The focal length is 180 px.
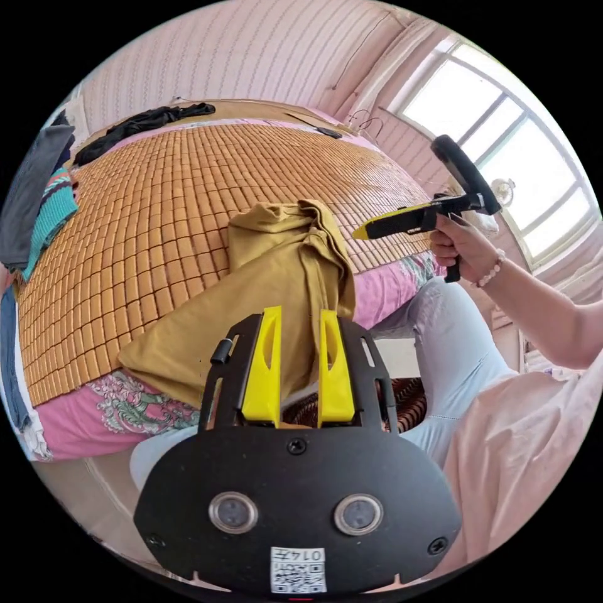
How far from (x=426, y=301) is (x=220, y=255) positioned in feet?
1.649

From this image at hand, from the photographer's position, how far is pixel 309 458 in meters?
0.042

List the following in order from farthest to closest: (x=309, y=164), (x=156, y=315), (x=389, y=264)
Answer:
(x=309, y=164) → (x=389, y=264) → (x=156, y=315)

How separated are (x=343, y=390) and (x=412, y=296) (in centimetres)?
46.4

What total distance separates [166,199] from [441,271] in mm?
800

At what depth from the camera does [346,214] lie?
39.7 centimetres

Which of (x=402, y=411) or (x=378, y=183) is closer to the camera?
(x=402, y=411)

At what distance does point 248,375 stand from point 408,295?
447mm

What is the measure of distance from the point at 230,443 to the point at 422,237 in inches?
28.77

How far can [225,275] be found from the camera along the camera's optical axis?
0.795ft

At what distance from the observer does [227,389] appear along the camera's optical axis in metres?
0.067

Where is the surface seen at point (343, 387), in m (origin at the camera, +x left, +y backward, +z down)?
(-0.017, -0.070, 0.034)

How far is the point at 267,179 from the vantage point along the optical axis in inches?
14.09

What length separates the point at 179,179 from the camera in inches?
10.83

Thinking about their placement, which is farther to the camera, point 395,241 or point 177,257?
point 395,241

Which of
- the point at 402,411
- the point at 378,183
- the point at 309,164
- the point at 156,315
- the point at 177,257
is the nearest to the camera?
the point at 156,315

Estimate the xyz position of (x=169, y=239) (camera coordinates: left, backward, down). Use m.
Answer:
(0.218, -0.223, -0.111)

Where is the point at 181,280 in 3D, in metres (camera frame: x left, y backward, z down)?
(0.173, -0.212, -0.038)

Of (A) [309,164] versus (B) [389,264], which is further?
(A) [309,164]

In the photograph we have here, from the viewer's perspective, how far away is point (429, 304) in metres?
0.409

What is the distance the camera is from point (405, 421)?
269 millimetres

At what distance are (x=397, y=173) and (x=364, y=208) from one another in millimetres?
795

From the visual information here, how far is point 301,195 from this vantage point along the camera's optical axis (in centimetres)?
37.1
